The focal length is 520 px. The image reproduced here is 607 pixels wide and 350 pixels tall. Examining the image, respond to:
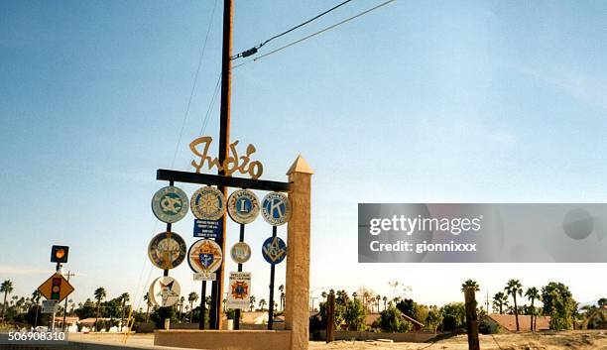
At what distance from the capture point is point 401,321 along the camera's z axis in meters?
74.2

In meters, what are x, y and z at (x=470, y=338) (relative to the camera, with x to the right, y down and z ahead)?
(5.98, 5.86, 18.58)

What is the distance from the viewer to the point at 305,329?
1803 cm

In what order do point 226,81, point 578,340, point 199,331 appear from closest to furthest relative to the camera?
point 199,331 < point 226,81 < point 578,340

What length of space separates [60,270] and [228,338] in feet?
21.0

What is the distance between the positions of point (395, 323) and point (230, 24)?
202 ft

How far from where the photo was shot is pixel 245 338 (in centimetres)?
1662

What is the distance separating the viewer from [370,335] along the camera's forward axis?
64688 mm

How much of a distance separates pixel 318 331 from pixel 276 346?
4522 cm

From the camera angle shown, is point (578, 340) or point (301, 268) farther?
point (578, 340)

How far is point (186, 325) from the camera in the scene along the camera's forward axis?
68.2 meters

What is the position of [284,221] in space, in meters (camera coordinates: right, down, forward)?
(-0.69, 1.67, 18.55)

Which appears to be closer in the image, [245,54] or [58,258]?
[58,258]

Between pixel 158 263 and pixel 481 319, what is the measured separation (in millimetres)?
69422

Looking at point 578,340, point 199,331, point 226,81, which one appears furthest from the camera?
point 578,340

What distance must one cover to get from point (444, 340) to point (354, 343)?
7.02m

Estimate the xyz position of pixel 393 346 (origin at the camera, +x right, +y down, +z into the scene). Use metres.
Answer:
(5.37, 10.26, 31.06)

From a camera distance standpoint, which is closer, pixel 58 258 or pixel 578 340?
pixel 58 258

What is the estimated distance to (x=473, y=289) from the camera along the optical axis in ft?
61.5

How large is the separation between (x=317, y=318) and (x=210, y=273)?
50.5m

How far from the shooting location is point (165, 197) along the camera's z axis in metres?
16.7

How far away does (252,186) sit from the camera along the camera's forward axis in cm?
1861

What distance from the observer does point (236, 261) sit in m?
17.9
